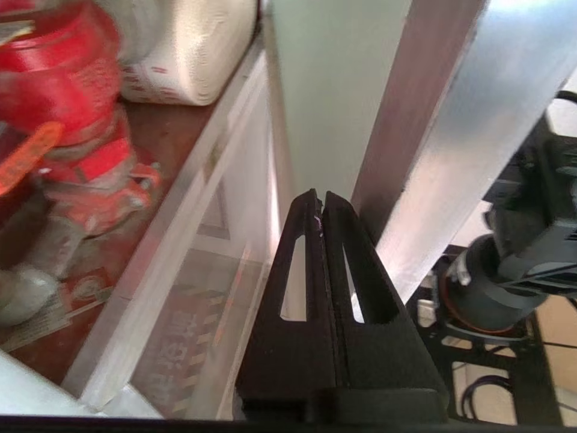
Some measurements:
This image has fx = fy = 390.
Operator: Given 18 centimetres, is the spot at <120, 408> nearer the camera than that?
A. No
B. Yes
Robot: A. No
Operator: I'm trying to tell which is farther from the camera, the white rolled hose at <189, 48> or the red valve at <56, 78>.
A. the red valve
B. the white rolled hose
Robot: B. the white rolled hose
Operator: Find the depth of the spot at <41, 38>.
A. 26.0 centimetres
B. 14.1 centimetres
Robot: A. 26.0 centimetres
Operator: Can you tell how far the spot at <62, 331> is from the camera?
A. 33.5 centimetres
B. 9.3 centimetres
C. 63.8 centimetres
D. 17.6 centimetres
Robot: A. 33.5 centimetres
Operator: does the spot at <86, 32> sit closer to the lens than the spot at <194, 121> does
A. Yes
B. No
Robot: A. Yes
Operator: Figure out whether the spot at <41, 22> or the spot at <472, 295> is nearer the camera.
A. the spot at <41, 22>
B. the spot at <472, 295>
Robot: A. the spot at <41, 22>
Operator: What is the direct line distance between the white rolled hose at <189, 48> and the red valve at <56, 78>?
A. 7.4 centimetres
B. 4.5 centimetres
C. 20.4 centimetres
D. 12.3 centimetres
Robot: C. 20.4 centimetres
